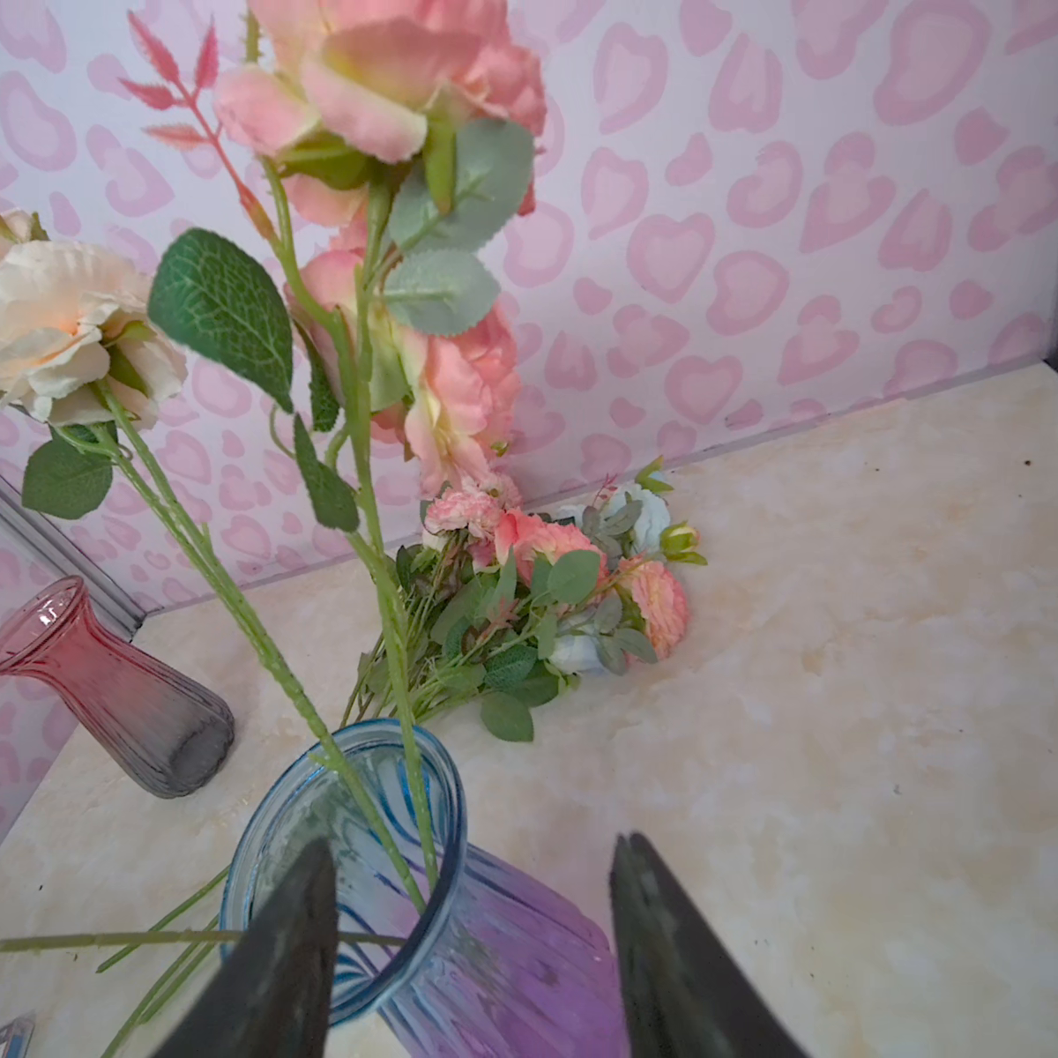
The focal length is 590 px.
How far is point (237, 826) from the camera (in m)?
0.542
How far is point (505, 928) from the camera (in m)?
0.247
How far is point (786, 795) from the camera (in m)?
0.363
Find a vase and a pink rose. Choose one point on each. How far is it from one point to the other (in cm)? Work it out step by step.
Vase: pixel (154, 718), depth ≈ 55.8 cm
Pink rose: pixel (648, 578), depth ≈ 44.2 cm
Gap across the image ≈ 45.0 cm
Depth gap = 55.8 − 44.2 = 11.6 cm
Total distance = √(gap across the image² + depth gap²) = √(45.0² + 11.6²) = 46.5 cm
